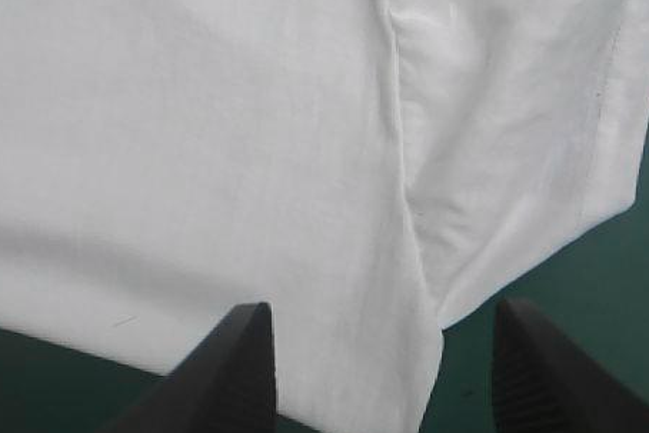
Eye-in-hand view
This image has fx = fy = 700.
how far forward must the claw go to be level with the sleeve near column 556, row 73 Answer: 16.4 cm
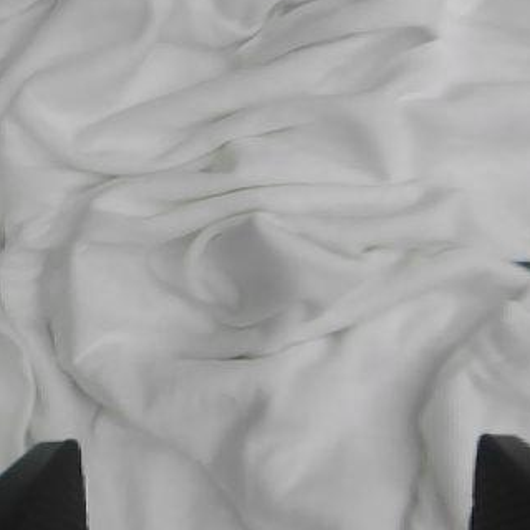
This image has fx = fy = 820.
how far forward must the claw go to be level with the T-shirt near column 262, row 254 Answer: 16.2 cm
